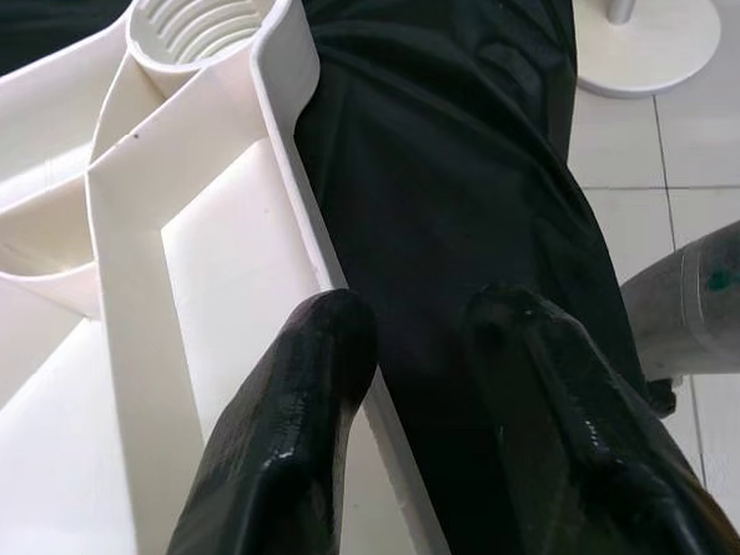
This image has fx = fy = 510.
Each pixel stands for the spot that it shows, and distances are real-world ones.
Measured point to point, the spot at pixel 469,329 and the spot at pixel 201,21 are 160 millimetres apart.
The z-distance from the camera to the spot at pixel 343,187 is 170 millimetres.
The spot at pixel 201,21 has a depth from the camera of 184 millimetres.
